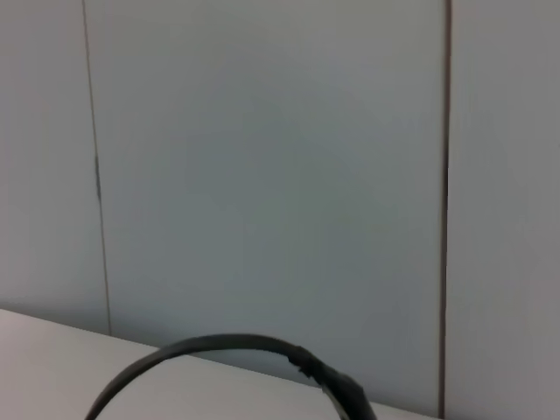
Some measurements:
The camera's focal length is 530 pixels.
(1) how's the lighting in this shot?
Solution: it's fairly dim and flat, with no harsh glare.
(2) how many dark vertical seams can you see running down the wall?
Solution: two
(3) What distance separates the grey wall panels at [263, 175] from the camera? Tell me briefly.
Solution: 0.504 m, roughly.
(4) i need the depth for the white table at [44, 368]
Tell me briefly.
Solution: 0.520 m from the camera.
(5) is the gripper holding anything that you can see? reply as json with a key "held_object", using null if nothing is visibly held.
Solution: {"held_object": null}
